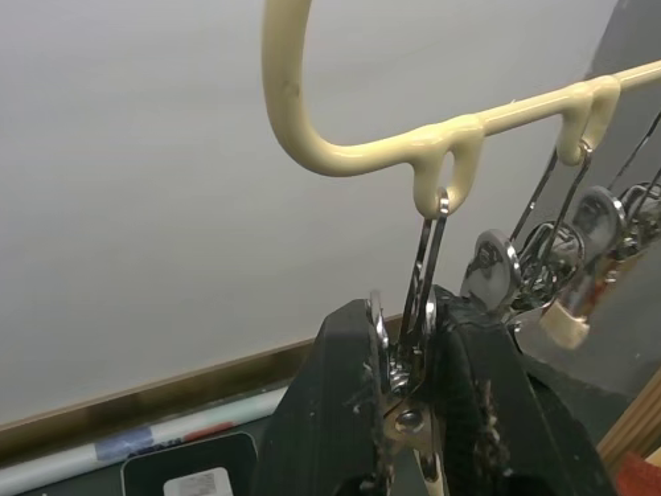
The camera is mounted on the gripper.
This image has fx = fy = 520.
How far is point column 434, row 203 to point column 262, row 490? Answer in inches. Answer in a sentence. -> A straight line from point column 434, row 203 to point column 262, row 490 would be 2.2 in long.
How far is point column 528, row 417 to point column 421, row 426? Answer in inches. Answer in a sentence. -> A straight line from point column 528, row 417 to point column 421, row 426 would be 1.4 in long.
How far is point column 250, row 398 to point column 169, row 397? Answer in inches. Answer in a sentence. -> A straight line from point column 250, row 398 to point column 169, row 397 would be 6.0 in long.
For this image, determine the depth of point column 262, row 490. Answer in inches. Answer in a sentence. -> The distance from the camera to point column 262, row 490 is 2.4 in.
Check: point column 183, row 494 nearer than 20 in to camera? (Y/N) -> N
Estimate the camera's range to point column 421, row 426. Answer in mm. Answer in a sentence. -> Relative to the camera, point column 421, row 426 sits at a depth of 95 mm.
